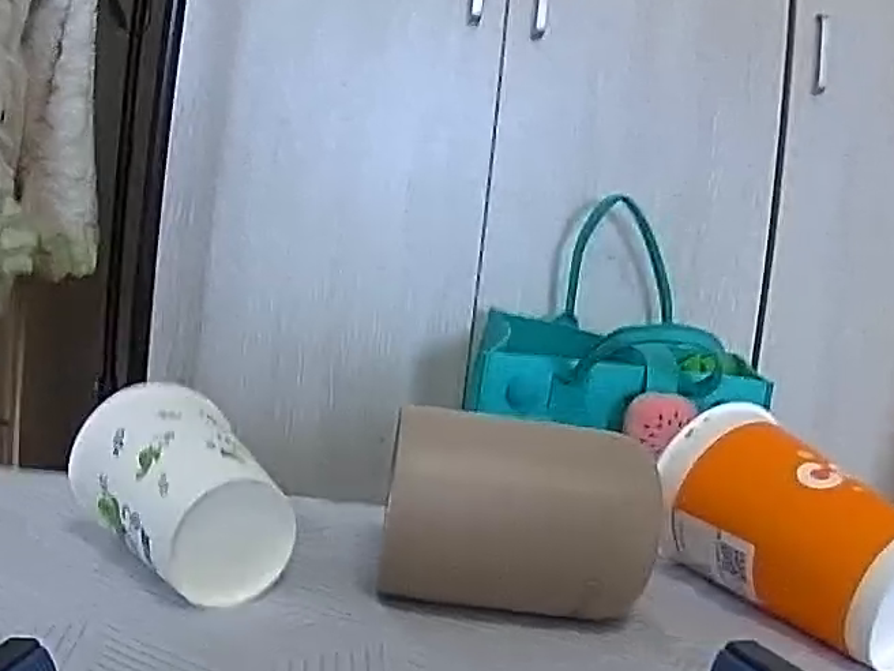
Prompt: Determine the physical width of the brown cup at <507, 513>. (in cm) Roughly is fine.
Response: 7 cm.

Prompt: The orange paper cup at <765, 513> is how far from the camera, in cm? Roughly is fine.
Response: 41 cm.

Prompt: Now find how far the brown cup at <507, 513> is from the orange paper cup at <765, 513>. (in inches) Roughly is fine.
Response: 5 in.

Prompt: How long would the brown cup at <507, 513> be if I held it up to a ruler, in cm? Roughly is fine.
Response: 10 cm.

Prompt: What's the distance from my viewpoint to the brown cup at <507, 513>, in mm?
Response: 371 mm.

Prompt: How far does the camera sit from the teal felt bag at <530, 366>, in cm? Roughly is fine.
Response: 92 cm.

